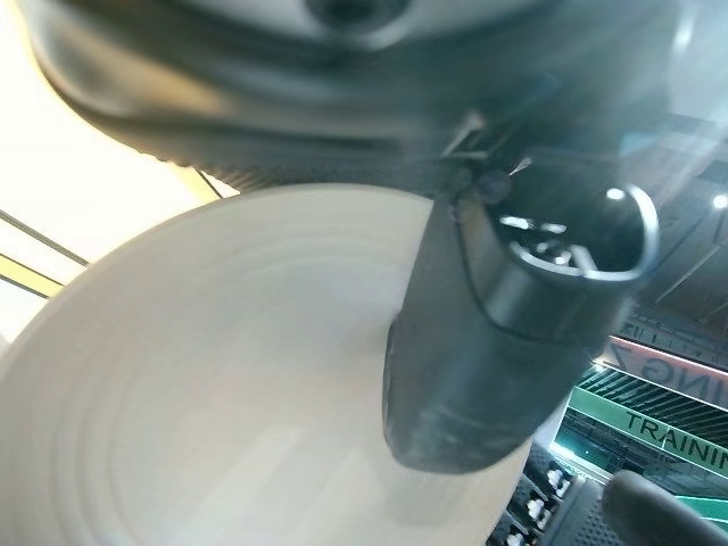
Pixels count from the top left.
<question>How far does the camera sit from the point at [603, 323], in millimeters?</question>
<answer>In camera coordinates, the point at [603, 323] has a depth of 61 millimeters.</answer>
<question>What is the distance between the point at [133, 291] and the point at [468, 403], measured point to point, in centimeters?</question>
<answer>distance from the point at [133, 291] to the point at [468, 403] is roughly 6.2 centimeters</answer>
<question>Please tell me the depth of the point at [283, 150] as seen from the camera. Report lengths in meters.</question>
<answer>The point at [283, 150] appears at a camera distance of 0.065 meters.</answer>
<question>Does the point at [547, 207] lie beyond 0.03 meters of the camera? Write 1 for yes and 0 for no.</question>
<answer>1</answer>
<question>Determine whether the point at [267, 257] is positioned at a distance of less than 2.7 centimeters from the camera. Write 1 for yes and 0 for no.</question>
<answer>0</answer>
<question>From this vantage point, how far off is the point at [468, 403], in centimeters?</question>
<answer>In this image, the depth of the point at [468, 403] is roughly 6.2 centimeters.</answer>
